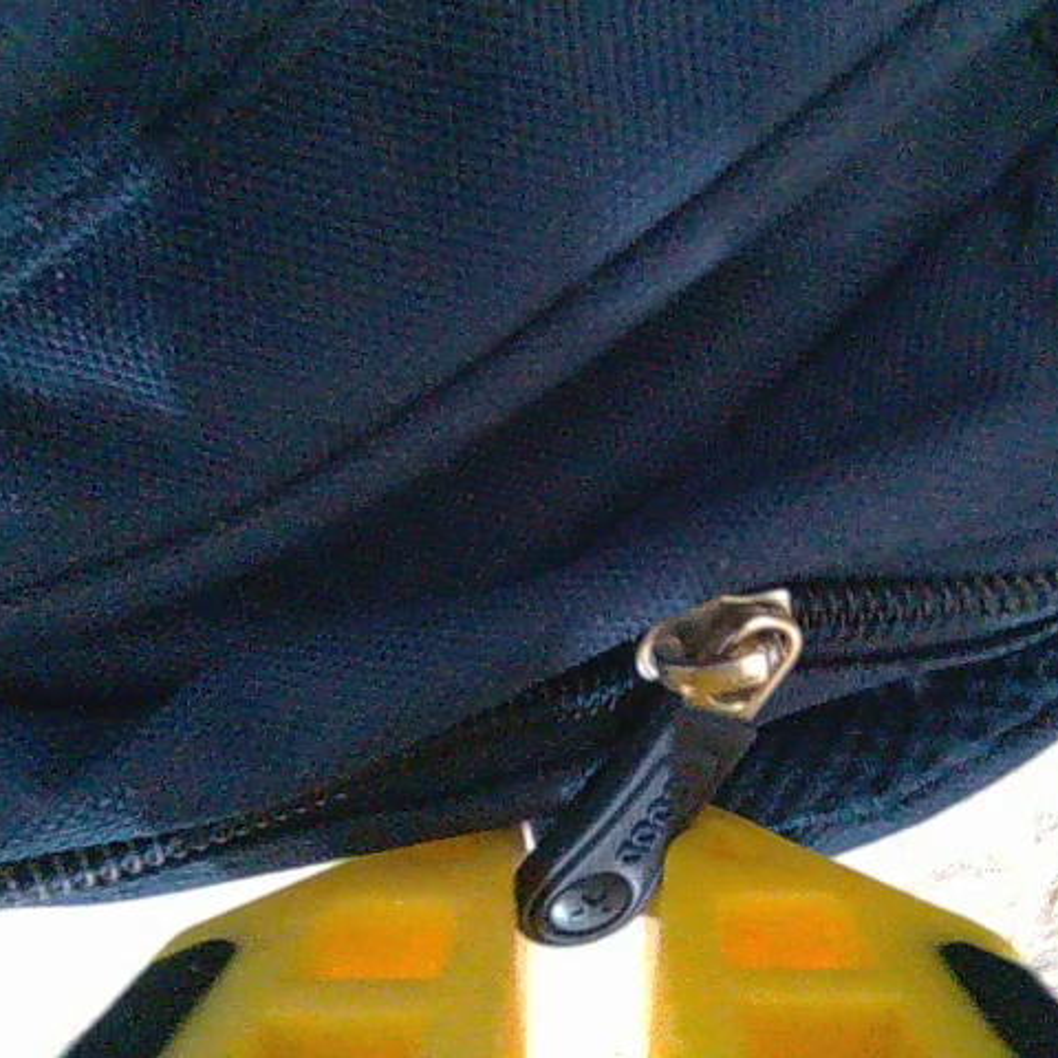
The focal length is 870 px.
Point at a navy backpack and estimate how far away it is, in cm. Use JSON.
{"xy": [408, 331], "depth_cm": 6.8}
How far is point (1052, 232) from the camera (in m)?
0.080
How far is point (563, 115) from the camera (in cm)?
6.3
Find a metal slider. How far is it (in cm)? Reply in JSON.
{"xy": [719, 651], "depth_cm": 7.7}
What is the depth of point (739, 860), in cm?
7.6
